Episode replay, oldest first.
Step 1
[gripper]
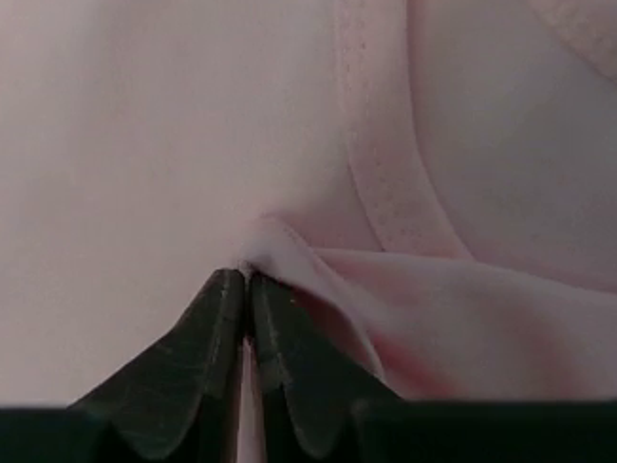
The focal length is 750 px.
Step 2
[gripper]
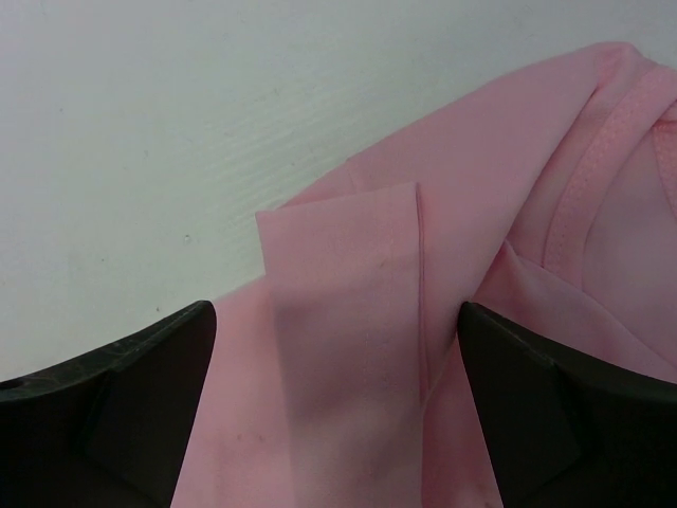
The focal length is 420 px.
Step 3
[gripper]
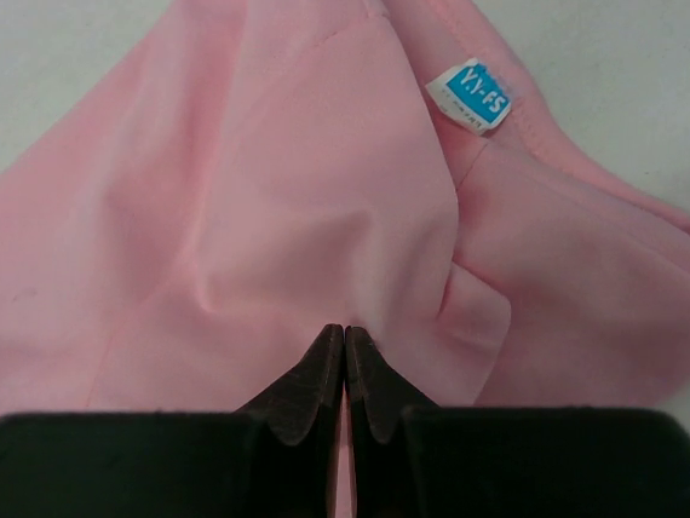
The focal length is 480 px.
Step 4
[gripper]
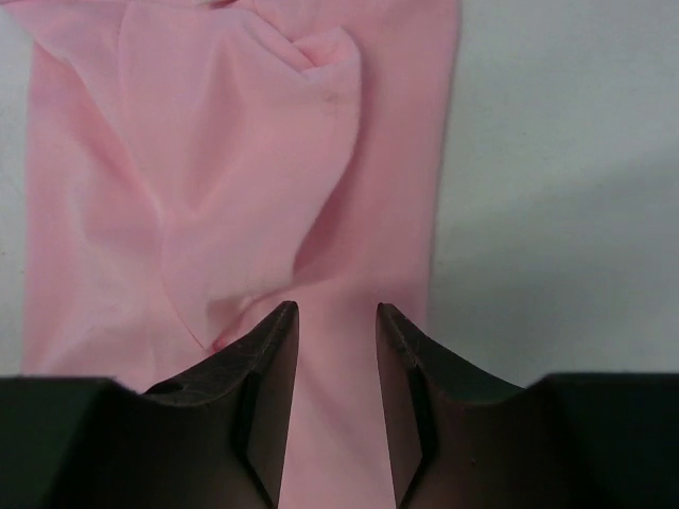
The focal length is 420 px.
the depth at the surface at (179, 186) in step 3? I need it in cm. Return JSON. {"value_cm": 18.9}
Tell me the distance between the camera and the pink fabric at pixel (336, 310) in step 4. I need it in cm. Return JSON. {"value_cm": 19.9}
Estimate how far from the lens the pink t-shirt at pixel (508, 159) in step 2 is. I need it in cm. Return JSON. {"value_cm": 15.4}
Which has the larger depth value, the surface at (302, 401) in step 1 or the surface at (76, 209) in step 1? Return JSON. {"value": "surface at (76, 209) in step 1"}
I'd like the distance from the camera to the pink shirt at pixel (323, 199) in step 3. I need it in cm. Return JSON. {"value_cm": 15.6}
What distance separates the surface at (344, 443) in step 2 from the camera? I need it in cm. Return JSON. {"value_cm": 15.7}
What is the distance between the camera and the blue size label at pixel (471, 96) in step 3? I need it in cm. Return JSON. {"value_cm": 16.5}
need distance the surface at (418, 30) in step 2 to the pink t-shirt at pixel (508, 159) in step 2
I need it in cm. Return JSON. {"value_cm": 7.7}
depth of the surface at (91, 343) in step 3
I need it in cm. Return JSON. {"value_cm": 19.1}
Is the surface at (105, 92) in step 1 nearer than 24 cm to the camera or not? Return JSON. {"value": true}
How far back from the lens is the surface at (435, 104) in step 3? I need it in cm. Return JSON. {"value_cm": 16.7}
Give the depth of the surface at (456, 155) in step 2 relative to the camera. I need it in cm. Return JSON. {"value_cm": 16.2}
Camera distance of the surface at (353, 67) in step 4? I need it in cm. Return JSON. {"value_cm": 19.6}
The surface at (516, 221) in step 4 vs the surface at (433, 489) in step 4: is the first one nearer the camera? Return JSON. {"value": false}
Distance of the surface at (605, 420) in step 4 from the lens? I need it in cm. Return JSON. {"value_cm": 3.1}
